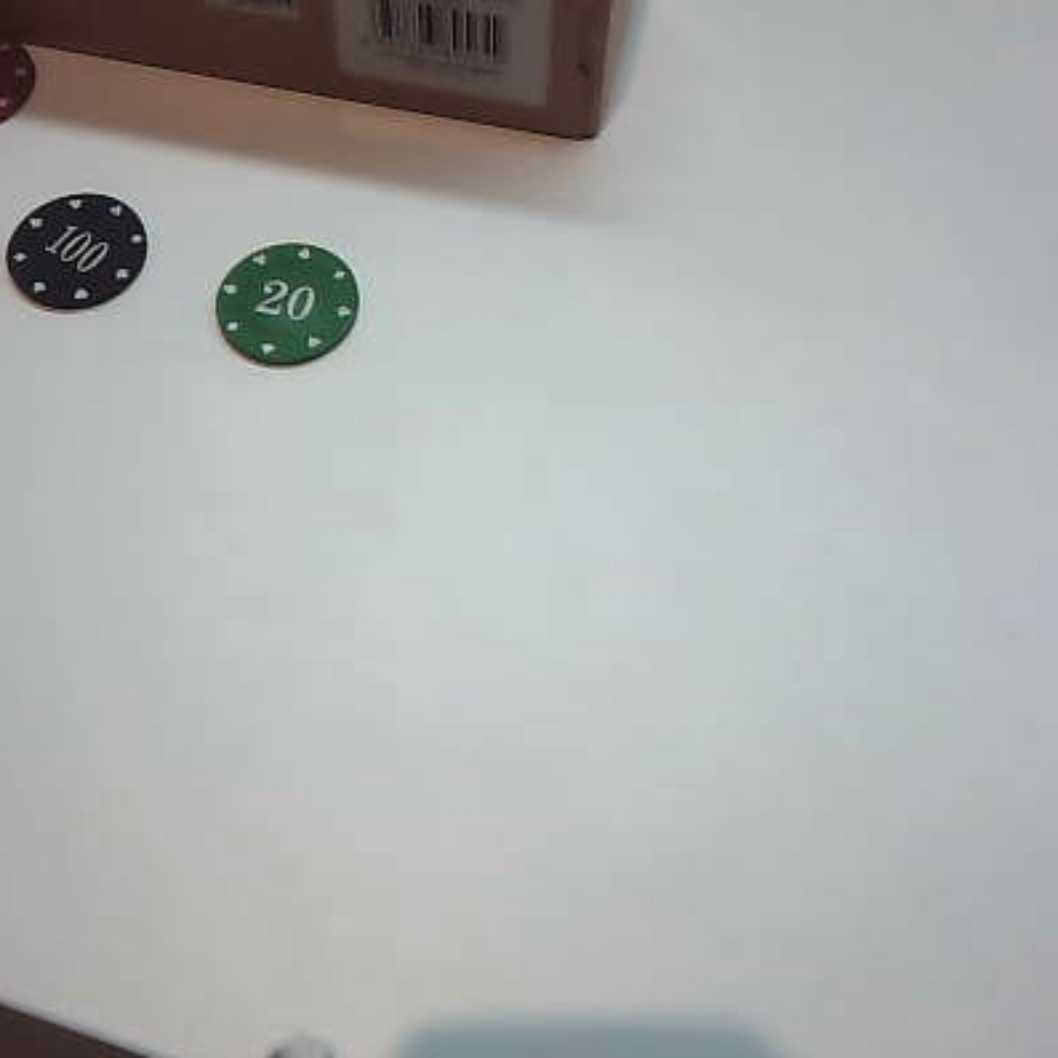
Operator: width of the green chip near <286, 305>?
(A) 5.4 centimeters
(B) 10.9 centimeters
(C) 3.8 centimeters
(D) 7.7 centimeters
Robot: (C) 3.8 centimeters
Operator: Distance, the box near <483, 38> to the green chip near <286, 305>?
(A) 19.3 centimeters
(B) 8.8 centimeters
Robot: (B) 8.8 centimeters
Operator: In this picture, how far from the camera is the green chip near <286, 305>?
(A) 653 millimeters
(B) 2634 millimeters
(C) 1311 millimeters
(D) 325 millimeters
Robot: (D) 325 millimeters
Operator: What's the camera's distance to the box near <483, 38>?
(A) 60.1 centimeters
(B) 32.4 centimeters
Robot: (B) 32.4 centimeters
